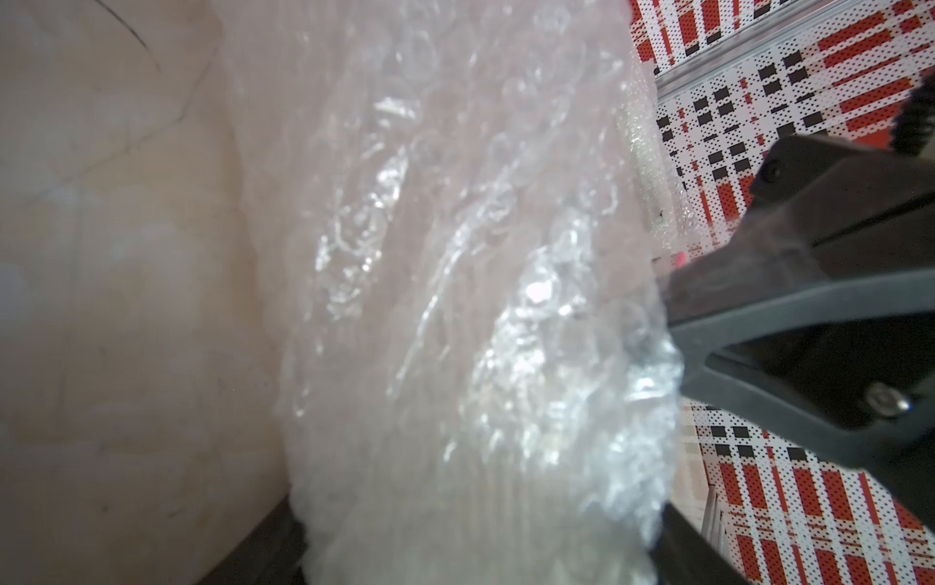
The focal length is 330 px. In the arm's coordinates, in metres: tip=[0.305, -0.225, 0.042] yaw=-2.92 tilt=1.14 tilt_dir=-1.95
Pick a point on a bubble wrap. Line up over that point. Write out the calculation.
Bubble wrap: at (459, 177)
Going straight down, the gripper lands at: (399, 467)
Offset right in the image ≈ -0.052 m (measured in the arm's xy plane; from this camera angle, the point appears right of the landing spot)
Offset up in the image ≈ 0.046 m
Image right, in the arm's axes = (cos(yaw), sin(yaw)) = (cos(-2.92), sin(-2.92)) = (-0.976, -0.220)
Image up, in the arm's axes = (-sin(yaw), cos(yaw)) = (0.220, -0.976)
Move = offset right × image right + offset up × image up = -0.052 × (-0.976, -0.220) + 0.046 × (0.220, -0.976) = (0.061, -0.033) m
Target = tip + move = (0.305, -0.225) + (0.061, -0.033) = (0.366, -0.258) m
Length of the move = √(0.061² + (-0.033)²) = 0.069 m
Lined up already (within 0.02 m)? 0.069 ≥ 0.02, so no
